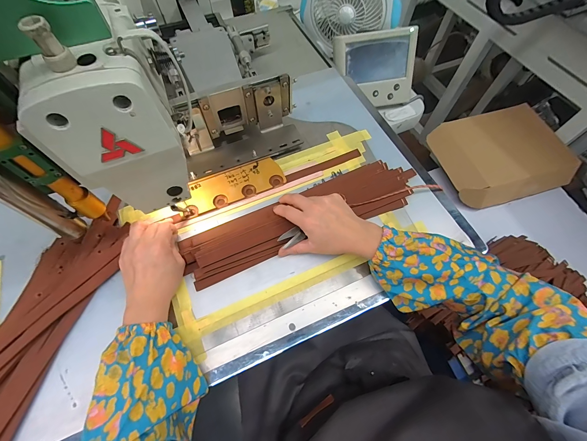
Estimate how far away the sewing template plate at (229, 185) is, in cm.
46.2
